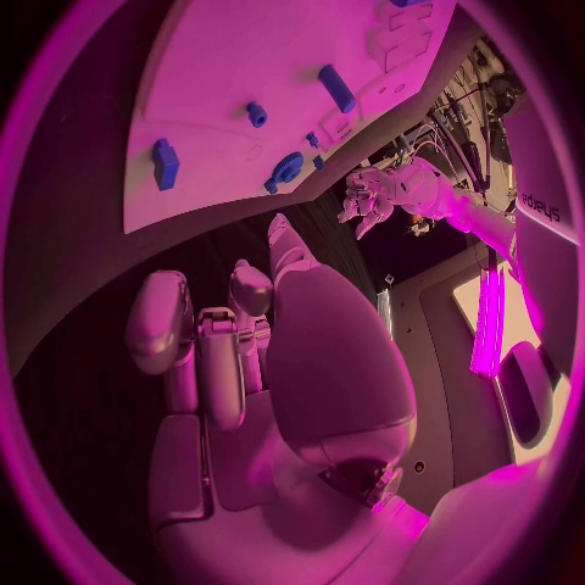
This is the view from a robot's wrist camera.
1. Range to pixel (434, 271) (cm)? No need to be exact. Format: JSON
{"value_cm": 214}
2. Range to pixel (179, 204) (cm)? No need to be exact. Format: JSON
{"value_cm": 16}
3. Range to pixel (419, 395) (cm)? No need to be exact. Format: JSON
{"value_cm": 115}
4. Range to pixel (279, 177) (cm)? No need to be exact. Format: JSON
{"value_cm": 26}
